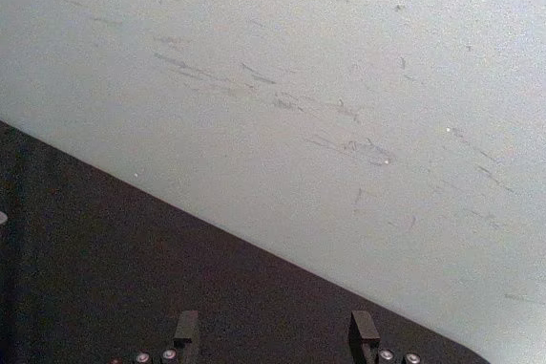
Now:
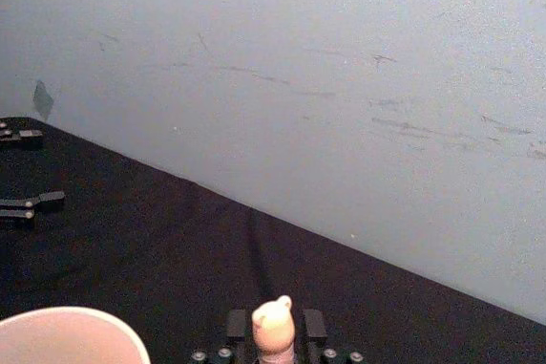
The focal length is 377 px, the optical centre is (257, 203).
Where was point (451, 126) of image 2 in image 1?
[218, 70]
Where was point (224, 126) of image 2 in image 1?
[11, 43]
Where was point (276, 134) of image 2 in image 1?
[65, 58]
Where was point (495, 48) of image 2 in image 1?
[251, 2]
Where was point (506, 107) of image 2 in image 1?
[258, 57]
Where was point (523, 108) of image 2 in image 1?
[270, 60]
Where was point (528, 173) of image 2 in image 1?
[273, 120]
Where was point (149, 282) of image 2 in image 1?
out of view
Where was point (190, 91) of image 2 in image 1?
out of view
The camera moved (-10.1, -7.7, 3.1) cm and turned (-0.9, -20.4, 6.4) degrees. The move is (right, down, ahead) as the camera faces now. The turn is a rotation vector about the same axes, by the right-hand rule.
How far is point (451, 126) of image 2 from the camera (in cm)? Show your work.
In image 1: (218, 70)
Lens distortion: small
Without the rotation = (218, 70) rotated by (0.9, 20.4, -6.4) degrees = (339, 58)
Parallax in x = 339 − 451 = -112 px
Pixels from centre = 339 − 257 = 82 px
Depth = (focal length × move right − pixels from centre × move ahead) ÷ parallax = (377 × (-10.1) − 82 × 3.1) ÷ (-112) = (-3807.7 − 254.2) ÷ (-112) = -4061.9 ÷ (-112) = 36.3 cm
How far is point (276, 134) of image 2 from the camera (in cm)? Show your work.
In image 1: (65, 58)
Lens distortion: small
Without the rotation = (65, 58) rotated by (0.9, 20.4, -6.4) degrees = (199, 80)
Parallax in x = 199 − 276 = -77 px
Pixels from centre = 199 − 257 = -58 px
Depth = (focal length × move right − pixels from centre × move ahead) ÷ parallax = (377 × (-10.1) − (-58) × 3.1) ÷ (-77) = (-3807.7 − (-179.8)) ÷ (-77) = -3627.9 ÷ (-77) = 47.1 cm
